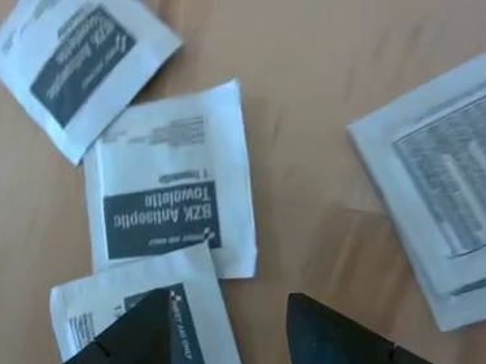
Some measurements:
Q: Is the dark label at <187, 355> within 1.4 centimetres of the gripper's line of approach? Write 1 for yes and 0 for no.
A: 0
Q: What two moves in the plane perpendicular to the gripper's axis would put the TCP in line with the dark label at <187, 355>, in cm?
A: left: 1.3 centimetres, down: 2.1 centimetres
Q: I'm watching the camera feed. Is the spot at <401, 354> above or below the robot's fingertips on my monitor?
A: below
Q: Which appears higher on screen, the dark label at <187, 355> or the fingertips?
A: the fingertips
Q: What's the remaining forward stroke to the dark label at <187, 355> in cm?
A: 0.9 centimetres
